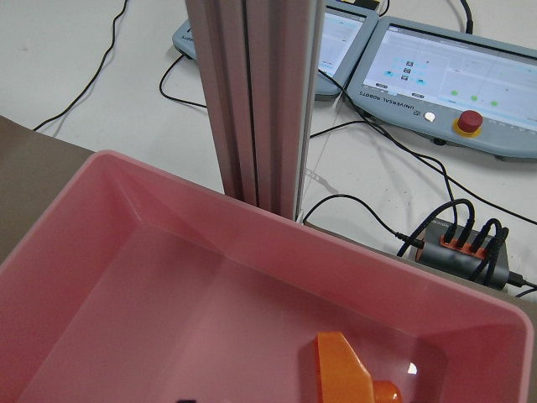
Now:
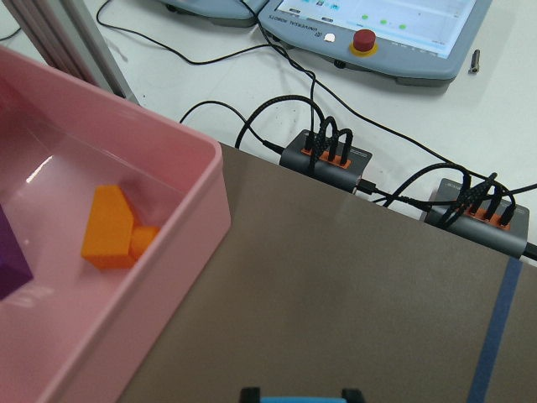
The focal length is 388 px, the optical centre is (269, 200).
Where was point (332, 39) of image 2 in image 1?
[432, 118]
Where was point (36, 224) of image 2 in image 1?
[230, 376]
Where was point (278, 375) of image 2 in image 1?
out of view
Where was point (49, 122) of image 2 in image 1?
[204, 244]
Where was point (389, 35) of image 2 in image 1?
[484, 112]
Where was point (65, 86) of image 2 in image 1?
[294, 235]
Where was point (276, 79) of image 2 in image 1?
[376, 158]
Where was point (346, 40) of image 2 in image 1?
[448, 120]
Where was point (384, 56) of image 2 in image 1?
[489, 136]
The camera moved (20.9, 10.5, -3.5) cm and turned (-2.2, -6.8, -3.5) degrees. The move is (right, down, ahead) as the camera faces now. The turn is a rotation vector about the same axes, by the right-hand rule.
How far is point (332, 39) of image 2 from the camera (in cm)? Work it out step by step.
Match in image 1: (432, 118)
Lens distortion: small
Corrected for the turn = (432, 118) rotated by (2.2, 6.8, 3.5) degrees = (497, 109)
Parallax in x = 497 - 332 = 165 px
Pixels from centre = 497 - 269 = 228 px
Depth = (focal length * move right - pixels from centre * move ahead) / parallax = (388 * 20.9 - 228 * (-3.5)) / 165 = (8109.2 - (-798)) / 165 = 8907.2 / 165 = 54.0 cm
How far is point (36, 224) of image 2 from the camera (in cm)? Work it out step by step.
Match in image 1: (230, 376)
Lens distortion: small
Corrected for the turn = (230, 376) rotated by (2.2, 6.8, 3.5) degrees = (266, 356)
Parallax in x = 266 - 36 = 230 px
Pixels from centre = 266 - 269 = -3 px
Depth = (focal length * move right - pixels from centre * move ahead) / parallax = (388 * 20.9 - (-3) * (-3.5)) / 230 = (8109.2 - 10.5) / 230 = 8098.7 / 230 = 35.2 cm
